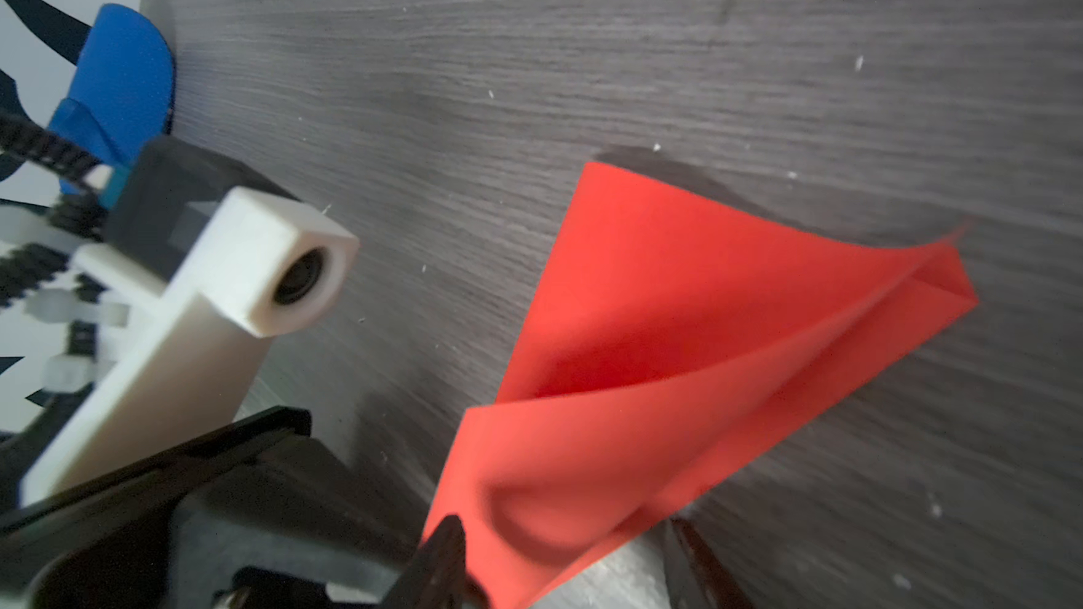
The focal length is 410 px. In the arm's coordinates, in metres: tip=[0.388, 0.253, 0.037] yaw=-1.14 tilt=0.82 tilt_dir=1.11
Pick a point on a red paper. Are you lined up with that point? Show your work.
Red paper: at (707, 322)
Going straight down, the gripper lands at: (576, 530)
Offset right in the picture ≈ 0.031 m
Offset up in the picture ≈ 0.045 m
Picture right, in the arm's axes = (cos(yaw), sin(yaw)) = (cos(-1.14), sin(-1.14)) = (0.418, -0.909)
Picture up, in the arm's axes = (-sin(yaw), cos(yaw)) = (0.909, 0.418)
Move = offset right × picture right + offset up × picture up = 0.031 × (0.418, -0.909) + 0.045 × (0.909, 0.418) = (0.054, -0.009) m
Target = tip + move = (0.388, 0.253) + (0.054, -0.009) = (0.442, 0.244) m
Length of the move = √(0.054² + (-0.009)²) = 0.055 m
Lined up (within 0.02 m)? 0.055 ≥ 0.02, so no
